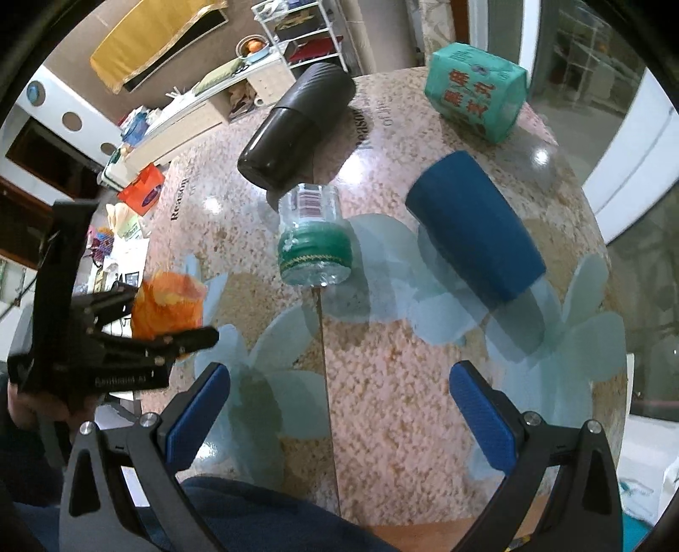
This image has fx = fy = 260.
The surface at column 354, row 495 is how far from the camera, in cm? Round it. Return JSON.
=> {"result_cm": 19}
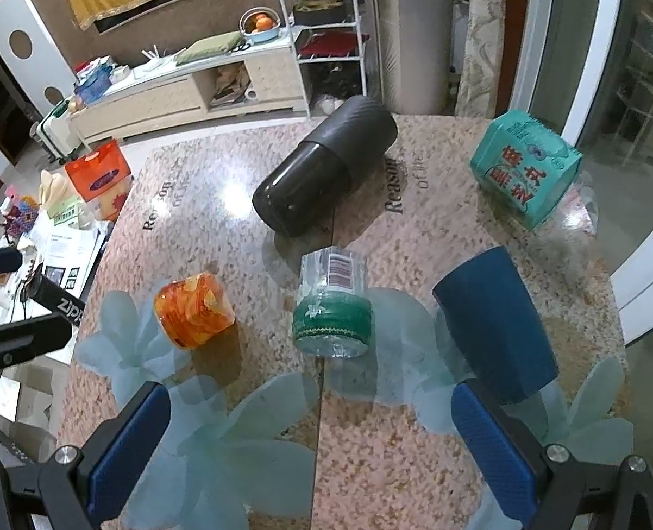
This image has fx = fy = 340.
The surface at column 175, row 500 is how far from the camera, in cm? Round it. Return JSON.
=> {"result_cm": 23}
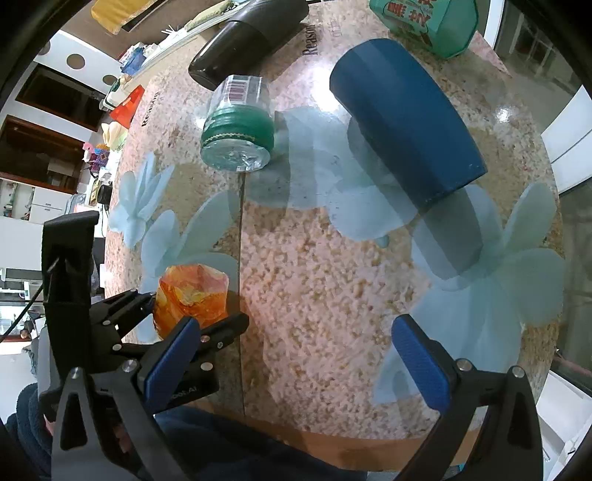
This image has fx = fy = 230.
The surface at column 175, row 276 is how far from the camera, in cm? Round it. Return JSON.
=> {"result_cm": 15}
